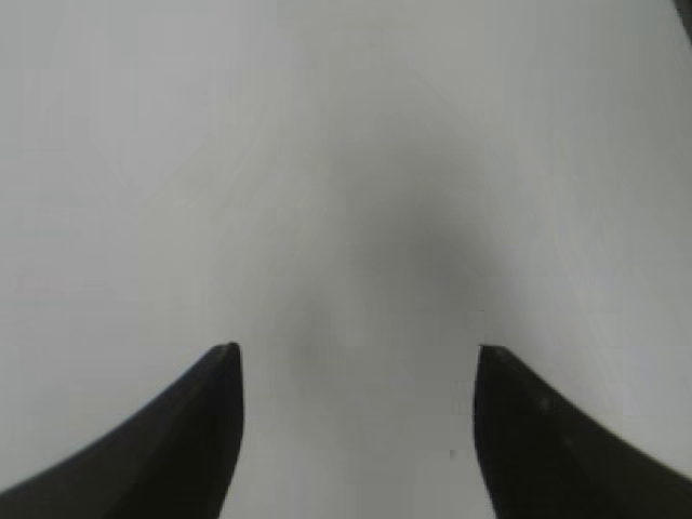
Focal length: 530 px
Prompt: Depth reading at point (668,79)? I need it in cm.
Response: 23.0

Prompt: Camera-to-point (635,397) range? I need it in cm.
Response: 20.6

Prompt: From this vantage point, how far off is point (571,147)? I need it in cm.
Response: 23.3

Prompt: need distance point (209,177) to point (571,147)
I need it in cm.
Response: 17.1

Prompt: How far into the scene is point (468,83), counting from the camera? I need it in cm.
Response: 25.3

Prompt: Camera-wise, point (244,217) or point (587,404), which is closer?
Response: point (587,404)

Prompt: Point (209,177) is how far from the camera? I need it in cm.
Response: 26.7

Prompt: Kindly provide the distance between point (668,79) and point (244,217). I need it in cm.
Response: 19.9

